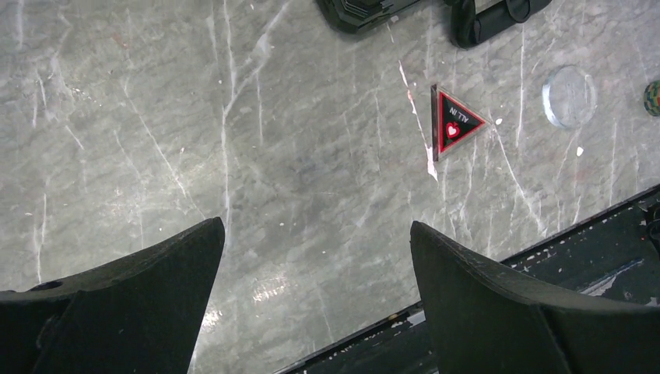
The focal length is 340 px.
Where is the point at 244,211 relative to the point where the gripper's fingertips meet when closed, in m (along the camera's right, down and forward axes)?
(-0.064, 0.001, 0.128)

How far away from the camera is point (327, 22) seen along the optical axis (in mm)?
287

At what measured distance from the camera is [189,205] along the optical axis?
0.27 metres

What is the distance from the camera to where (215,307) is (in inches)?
10.83

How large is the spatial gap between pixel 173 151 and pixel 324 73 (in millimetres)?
140

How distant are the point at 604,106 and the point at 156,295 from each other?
457 mm

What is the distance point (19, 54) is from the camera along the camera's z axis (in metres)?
0.24

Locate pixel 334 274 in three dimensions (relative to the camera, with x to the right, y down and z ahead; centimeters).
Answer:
(0.5, 7.6, 29.8)

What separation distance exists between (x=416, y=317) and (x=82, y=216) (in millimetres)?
296

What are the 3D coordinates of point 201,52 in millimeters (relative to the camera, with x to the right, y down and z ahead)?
(-101, -108, 265)

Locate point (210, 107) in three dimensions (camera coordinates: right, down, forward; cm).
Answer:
(-9.5, -6.5, 26.8)

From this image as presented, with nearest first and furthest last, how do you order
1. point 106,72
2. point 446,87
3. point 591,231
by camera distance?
point 106,72
point 446,87
point 591,231

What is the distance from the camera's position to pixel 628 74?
0.37m

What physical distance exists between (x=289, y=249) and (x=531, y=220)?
251 mm

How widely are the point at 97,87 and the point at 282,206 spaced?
165mm

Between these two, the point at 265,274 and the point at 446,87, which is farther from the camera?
the point at 446,87

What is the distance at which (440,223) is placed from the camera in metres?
0.32

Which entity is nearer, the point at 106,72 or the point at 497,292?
the point at 497,292

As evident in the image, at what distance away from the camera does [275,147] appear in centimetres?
28.1

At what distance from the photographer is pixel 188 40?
26.2cm

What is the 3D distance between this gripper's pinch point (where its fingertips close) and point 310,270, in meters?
0.15

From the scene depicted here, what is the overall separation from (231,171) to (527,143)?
0.29 meters

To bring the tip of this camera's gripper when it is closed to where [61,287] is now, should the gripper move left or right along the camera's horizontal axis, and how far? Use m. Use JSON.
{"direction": "left", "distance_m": 0.053}

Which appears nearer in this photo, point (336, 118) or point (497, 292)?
point (497, 292)

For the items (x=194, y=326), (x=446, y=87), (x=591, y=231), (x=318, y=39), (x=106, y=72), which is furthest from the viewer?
(x=591, y=231)

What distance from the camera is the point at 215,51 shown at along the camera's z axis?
26.7 centimetres

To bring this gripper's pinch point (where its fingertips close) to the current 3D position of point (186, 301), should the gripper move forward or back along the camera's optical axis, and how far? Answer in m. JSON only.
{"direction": "back", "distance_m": 0.038}
